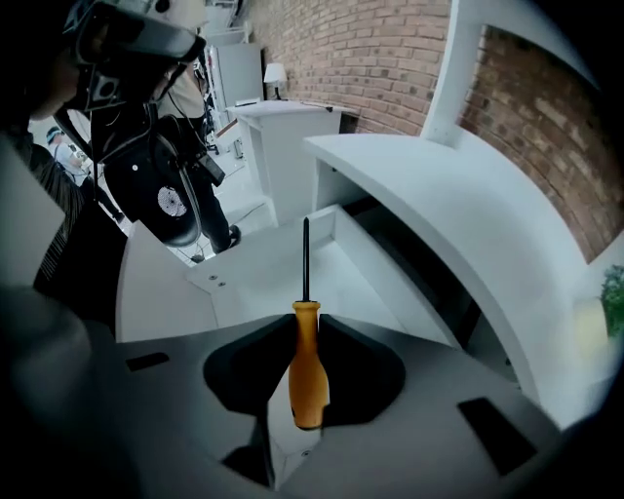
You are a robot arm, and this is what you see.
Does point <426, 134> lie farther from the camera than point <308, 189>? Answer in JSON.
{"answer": false}
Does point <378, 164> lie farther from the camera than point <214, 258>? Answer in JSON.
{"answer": false}
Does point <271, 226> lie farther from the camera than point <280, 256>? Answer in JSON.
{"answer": true}
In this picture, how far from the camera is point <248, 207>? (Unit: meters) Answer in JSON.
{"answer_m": 1.247}
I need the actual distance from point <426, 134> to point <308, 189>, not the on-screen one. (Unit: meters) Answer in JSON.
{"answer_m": 0.777}
